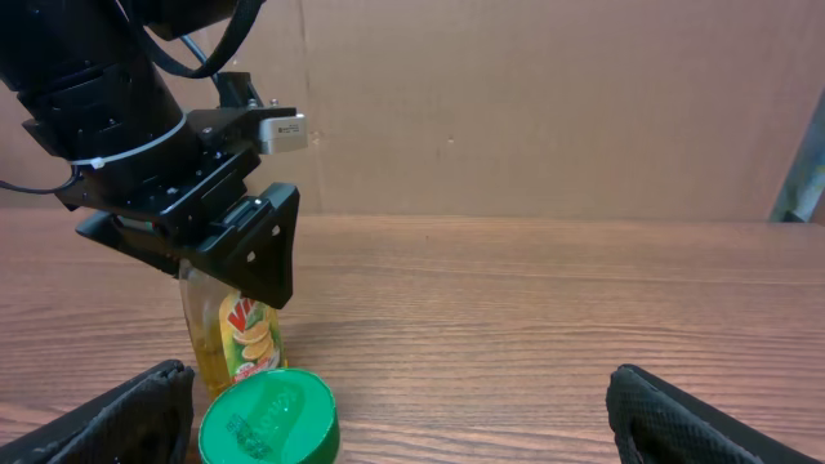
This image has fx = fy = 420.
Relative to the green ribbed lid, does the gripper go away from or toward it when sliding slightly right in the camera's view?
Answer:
away from
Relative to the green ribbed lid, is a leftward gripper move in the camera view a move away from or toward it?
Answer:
toward
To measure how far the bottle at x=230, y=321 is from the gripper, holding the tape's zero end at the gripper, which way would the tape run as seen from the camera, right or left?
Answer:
left
